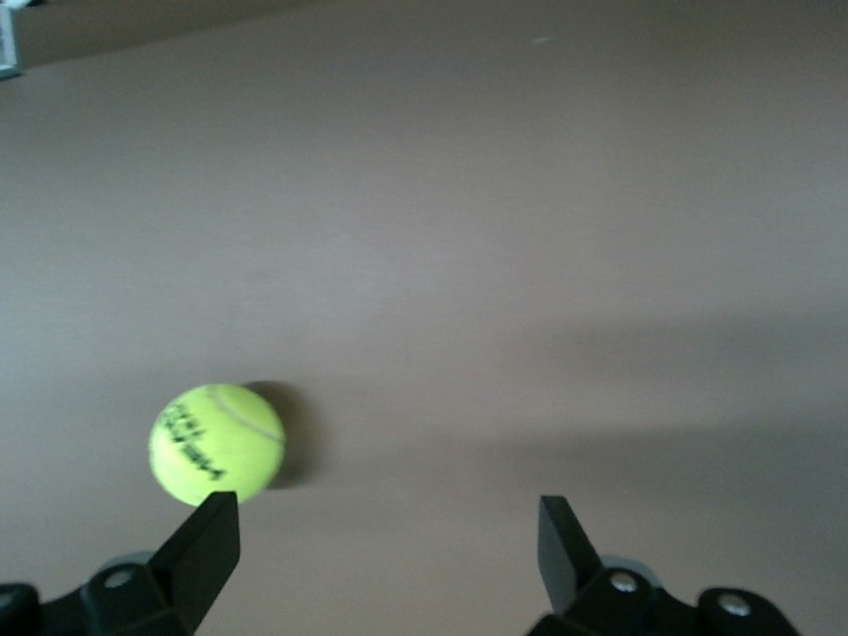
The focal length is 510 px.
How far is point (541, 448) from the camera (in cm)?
29.0
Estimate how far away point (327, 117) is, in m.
0.30
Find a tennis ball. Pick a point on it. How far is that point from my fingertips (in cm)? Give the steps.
Where the fingertips would meet: at (393, 506), depth ≈ 16.4 cm
Tennis ball: at (219, 437), depth ≈ 27.1 cm
Forward = object depth − fingertip depth = 27.1 − 16.4 = 10.7 cm
Right of the fingertips ≈ -9.9 cm
Down from the fingertips ≈ 0.3 cm
Straight-line distance = √(forward² + right² + down²) = √(10.7² + (-9.9)² + 0.3²) = 14.6 cm
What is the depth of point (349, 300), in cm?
30.7
